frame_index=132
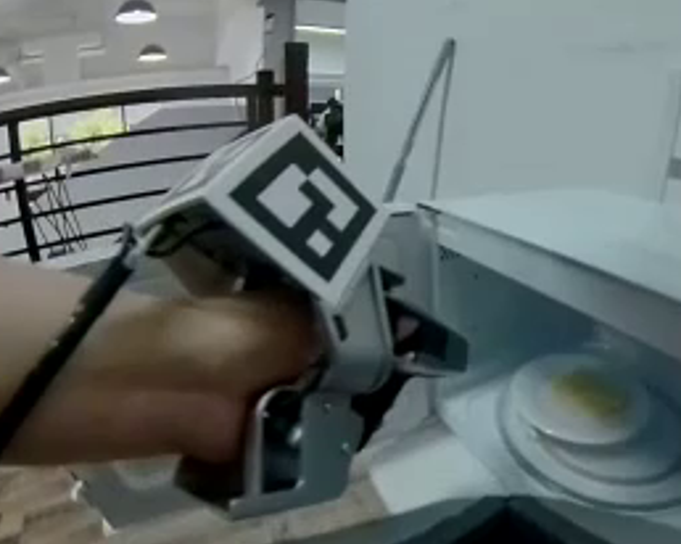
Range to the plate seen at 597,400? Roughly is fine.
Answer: 338 mm
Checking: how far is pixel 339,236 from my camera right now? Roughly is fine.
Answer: 174 mm
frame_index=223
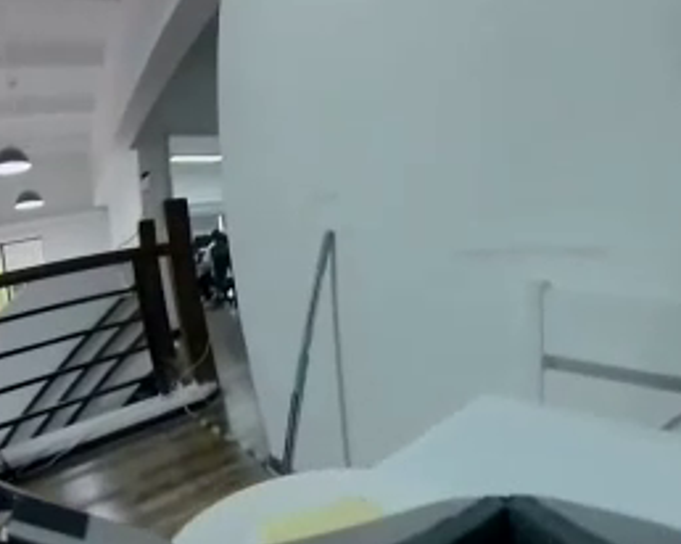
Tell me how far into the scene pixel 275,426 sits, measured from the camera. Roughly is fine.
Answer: 1545 mm
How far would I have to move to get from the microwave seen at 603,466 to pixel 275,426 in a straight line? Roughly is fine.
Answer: 1375 mm
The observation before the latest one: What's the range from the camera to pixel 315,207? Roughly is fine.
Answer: 173 mm
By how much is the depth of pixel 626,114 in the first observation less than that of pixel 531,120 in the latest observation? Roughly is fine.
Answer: 81 mm
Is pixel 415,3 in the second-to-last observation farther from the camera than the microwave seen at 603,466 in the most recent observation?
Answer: Yes
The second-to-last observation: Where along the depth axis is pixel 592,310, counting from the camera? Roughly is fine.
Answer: 189 mm
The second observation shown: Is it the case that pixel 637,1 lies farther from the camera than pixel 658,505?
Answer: Yes
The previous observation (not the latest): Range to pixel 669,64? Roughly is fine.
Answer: 363 mm
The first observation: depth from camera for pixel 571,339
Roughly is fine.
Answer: 454 mm
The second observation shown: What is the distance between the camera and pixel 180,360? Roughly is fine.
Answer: 3665 mm
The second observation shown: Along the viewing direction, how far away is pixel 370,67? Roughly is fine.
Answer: 811 mm
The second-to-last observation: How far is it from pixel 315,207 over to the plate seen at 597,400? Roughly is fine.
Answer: 352 mm
